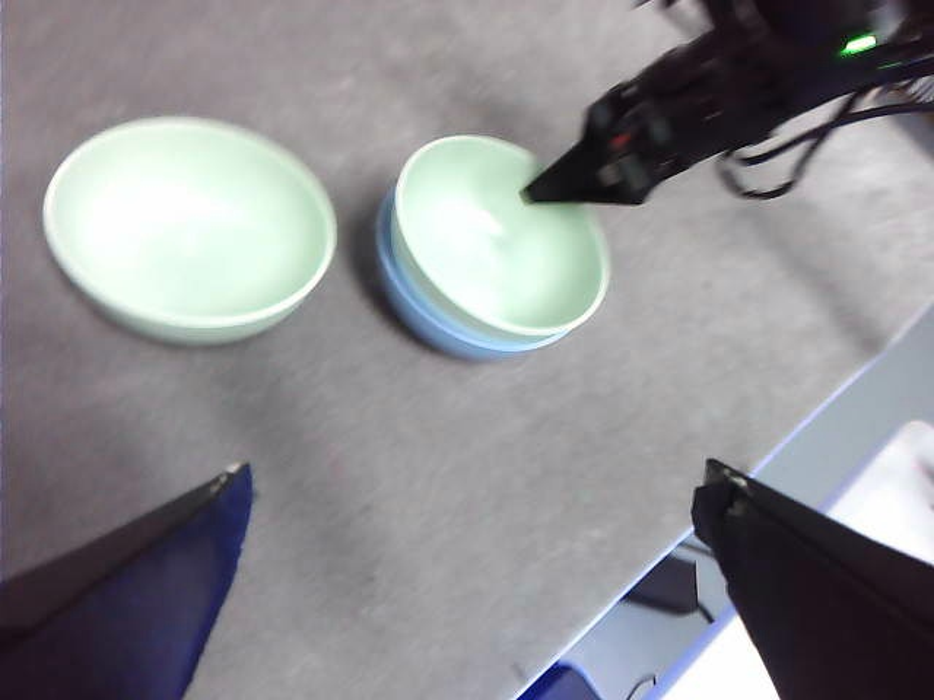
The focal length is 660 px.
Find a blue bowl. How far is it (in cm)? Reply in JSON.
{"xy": [426, 321], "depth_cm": 38.7}
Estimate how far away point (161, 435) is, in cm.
33.8
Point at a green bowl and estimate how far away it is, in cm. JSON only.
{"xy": [193, 226], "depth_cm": 39.7}
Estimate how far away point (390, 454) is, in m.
0.377
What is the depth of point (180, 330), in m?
0.322
